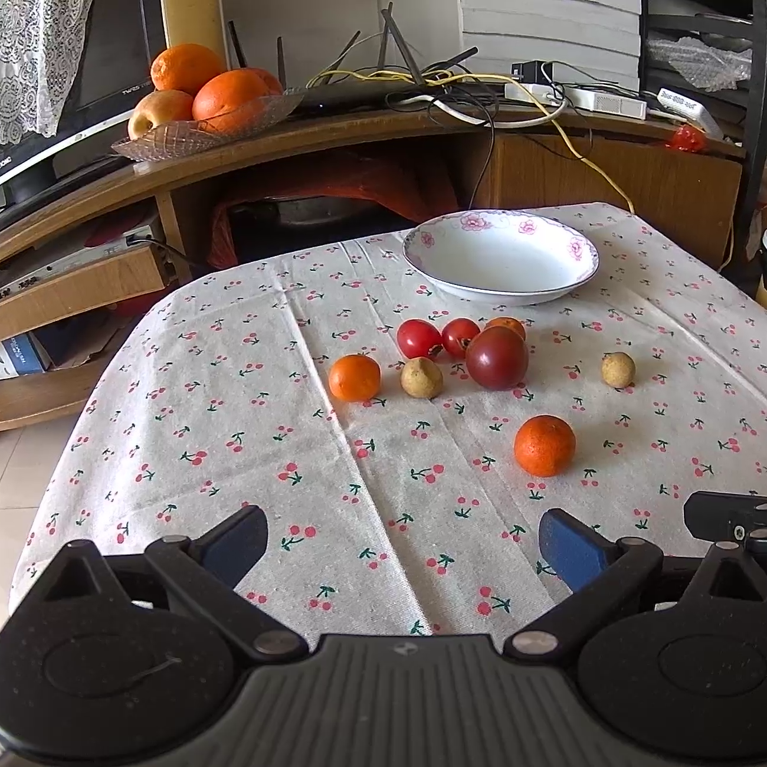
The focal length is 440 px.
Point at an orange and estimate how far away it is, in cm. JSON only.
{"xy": [544, 443], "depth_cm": 22.2}
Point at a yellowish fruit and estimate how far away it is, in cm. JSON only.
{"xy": [423, 382], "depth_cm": 27.3}
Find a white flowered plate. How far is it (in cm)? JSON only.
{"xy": [495, 256], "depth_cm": 41.6}
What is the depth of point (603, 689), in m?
0.046
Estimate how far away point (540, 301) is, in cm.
33.9
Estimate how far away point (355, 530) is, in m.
0.217
